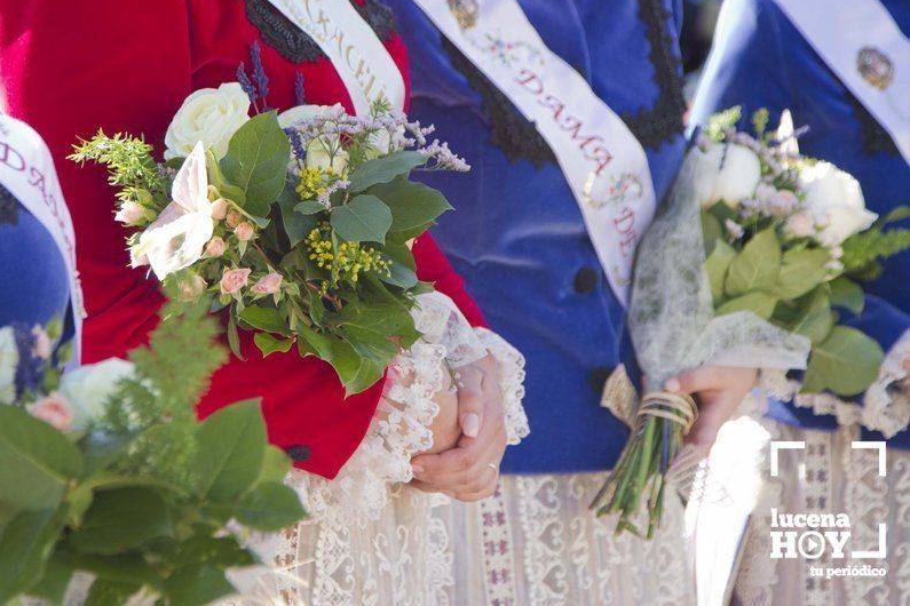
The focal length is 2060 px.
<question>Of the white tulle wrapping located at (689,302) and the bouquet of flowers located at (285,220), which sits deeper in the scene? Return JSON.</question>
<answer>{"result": "white tulle wrapping"}</answer>
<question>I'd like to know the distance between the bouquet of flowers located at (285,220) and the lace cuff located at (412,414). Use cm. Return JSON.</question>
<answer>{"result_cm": 23.4}</answer>
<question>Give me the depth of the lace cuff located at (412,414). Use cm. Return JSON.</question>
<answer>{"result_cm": 182.0}</answer>
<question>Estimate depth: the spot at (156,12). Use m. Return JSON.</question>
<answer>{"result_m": 1.769}</answer>
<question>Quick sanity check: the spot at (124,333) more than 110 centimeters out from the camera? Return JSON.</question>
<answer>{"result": true}</answer>
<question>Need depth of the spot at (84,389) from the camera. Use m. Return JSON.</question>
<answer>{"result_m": 1.358}</answer>
